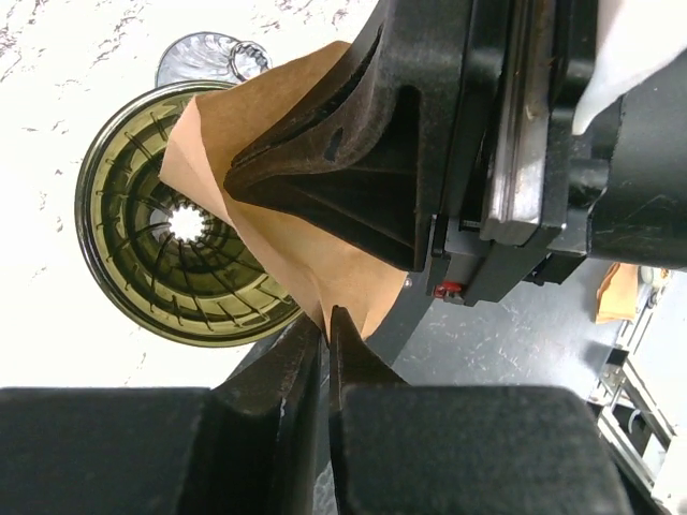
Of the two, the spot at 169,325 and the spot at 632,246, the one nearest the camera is the spot at 632,246.
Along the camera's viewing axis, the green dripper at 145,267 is 18.0 cm out.
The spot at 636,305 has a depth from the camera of 75.7 cm.
